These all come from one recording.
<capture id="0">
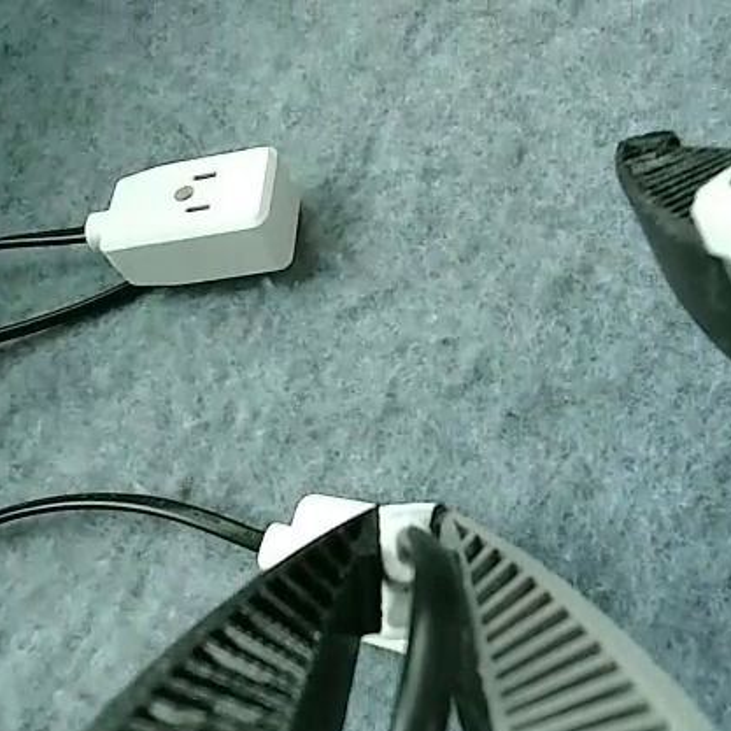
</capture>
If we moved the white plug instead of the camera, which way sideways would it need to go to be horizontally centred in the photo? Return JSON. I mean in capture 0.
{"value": "right"}
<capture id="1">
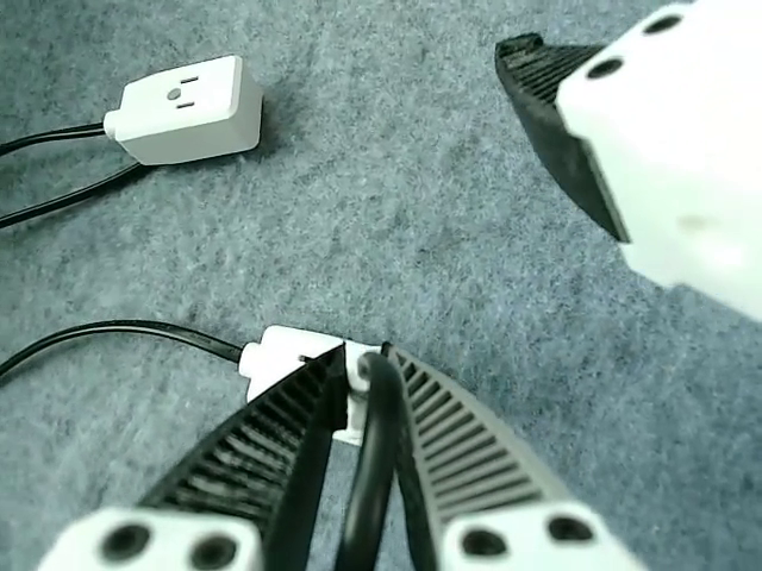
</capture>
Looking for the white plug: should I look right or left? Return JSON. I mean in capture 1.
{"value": "left"}
